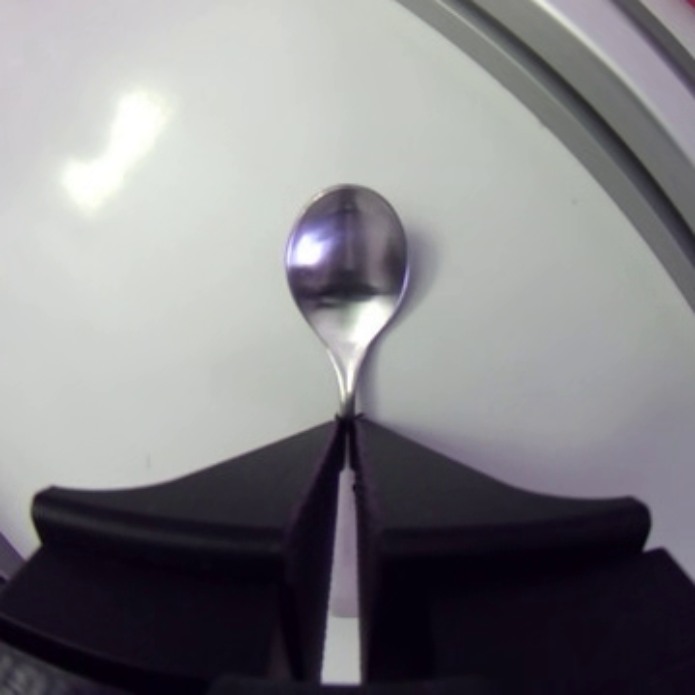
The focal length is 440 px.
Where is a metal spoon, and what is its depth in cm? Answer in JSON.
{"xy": [346, 250], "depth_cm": 9.9}
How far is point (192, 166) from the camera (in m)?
0.112
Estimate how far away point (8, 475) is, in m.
0.127
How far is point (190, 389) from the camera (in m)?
0.117
